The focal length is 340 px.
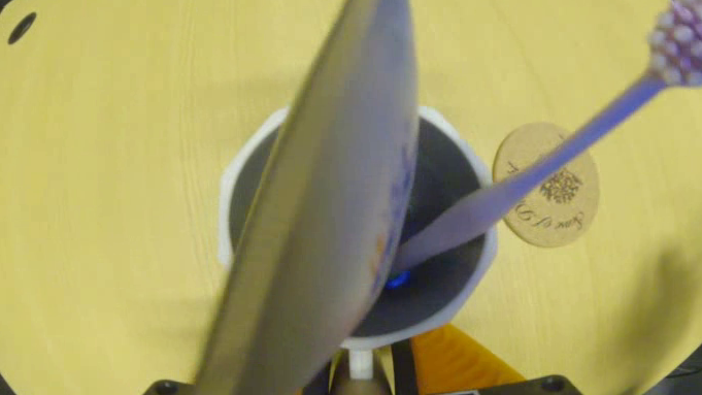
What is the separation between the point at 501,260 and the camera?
0.211 metres

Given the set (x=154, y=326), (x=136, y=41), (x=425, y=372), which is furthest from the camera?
(x=136, y=41)

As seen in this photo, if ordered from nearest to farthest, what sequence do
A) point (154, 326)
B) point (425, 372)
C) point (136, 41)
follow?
point (425, 372) → point (154, 326) → point (136, 41)

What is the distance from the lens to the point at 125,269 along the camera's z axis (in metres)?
0.200

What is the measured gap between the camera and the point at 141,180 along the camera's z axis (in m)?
0.209

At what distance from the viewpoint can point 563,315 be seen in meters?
0.206

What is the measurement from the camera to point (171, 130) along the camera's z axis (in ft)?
0.707

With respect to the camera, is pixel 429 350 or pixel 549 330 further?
pixel 549 330

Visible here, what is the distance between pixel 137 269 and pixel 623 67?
51.4cm

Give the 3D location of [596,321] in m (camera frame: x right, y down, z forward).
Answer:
(0.210, 0.130, 0.205)

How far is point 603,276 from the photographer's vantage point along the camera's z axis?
21.1 cm

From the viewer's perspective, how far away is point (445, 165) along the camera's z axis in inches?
4.83

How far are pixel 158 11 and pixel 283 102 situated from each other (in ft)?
0.635

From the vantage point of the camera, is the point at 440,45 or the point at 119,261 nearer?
the point at 119,261

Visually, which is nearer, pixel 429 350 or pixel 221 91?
pixel 429 350

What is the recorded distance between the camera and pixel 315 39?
22.9cm

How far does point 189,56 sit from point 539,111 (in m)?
0.298

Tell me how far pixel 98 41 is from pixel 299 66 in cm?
23.8

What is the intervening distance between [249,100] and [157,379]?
0.862ft

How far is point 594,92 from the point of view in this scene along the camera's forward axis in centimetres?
23.4

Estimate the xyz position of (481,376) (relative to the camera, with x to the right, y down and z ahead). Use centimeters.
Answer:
(4.0, 6.6, 8.3)

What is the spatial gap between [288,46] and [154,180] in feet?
0.511

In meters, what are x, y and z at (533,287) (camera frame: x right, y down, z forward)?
(0.134, 0.079, 0.209)
